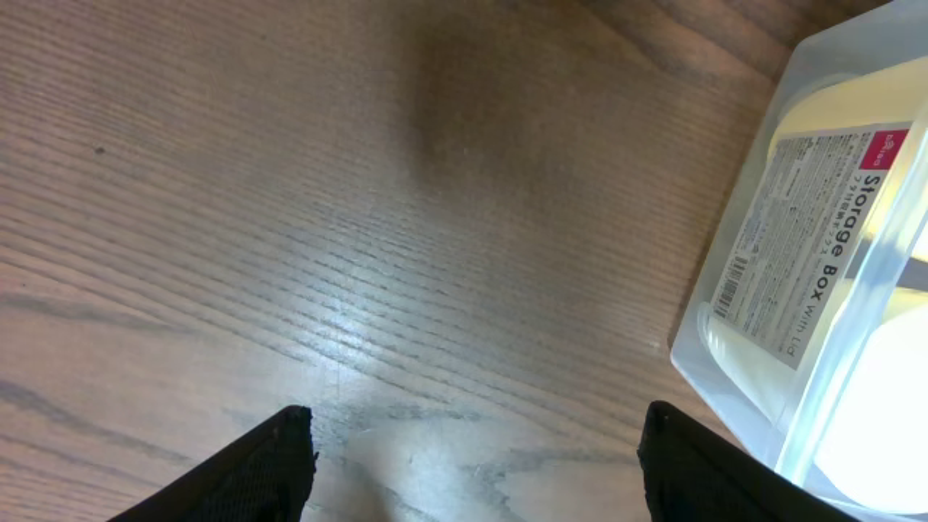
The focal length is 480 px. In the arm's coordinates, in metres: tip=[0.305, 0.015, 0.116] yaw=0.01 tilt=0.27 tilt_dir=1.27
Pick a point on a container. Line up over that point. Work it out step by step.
Container: at (801, 353)
Going straight down, the gripper lands at: (443, 281)
Offset right in the image ≈ 0.108 m
Offset up in the image ≈ -0.003 m
Image right, in the arm's axes = (cos(yaw), sin(yaw)) = (cos(0.01), sin(0.01)) = (1.000, 0.010)
Image up, in the arm's axes = (-sin(yaw), cos(yaw)) = (-0.010, 1.000)
Move = offset right · image right + offset up · image up = 0.108 · (1.000, 0.010) + (-0.003) · (-0.010, 1.000) = (0.108, -0.002) m
Goal = tip + move = (0.305, 0.015) + (0.108, -0.002) = (0.413, 0.013) m
Distance to move = √(0.108² + (-0.002)²) = 0.108 m
Lined up to begin with (within 0.02 m)? 0.108 ≥ 0.02, so no
